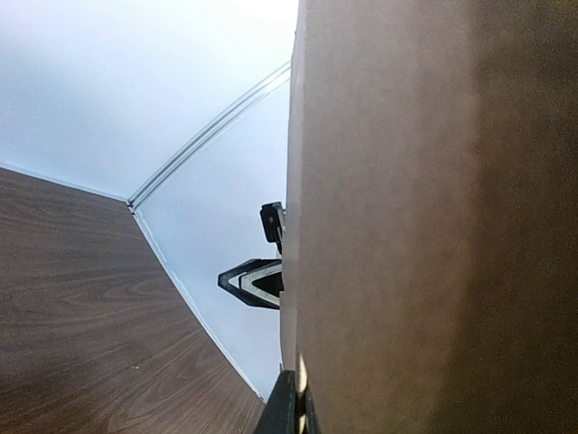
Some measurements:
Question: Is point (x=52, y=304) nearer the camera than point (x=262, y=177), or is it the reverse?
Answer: point (x=52, y=304)

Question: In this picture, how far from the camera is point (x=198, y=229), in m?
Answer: 0.721

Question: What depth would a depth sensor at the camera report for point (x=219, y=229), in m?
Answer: 0.717

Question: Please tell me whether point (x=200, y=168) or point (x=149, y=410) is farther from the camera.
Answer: point (x=200, y=168)

